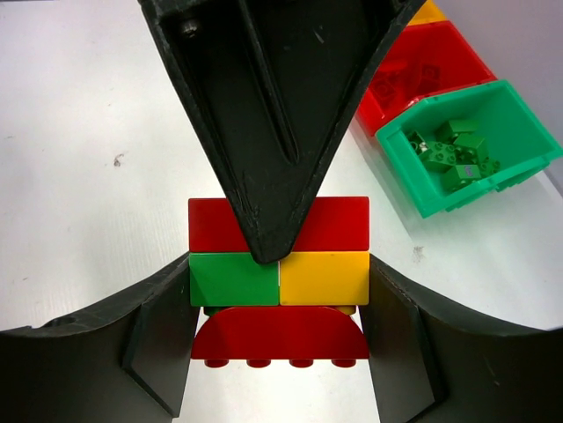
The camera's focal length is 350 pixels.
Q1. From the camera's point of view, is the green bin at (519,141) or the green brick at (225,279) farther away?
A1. I'd go with the green bin.

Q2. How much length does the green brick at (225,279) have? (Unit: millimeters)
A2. Estimated 32 mm.

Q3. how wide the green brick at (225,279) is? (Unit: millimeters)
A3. Best guess: 18 mm.

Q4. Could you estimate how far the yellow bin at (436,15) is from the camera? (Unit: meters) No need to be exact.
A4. Depth: 0.49 m.

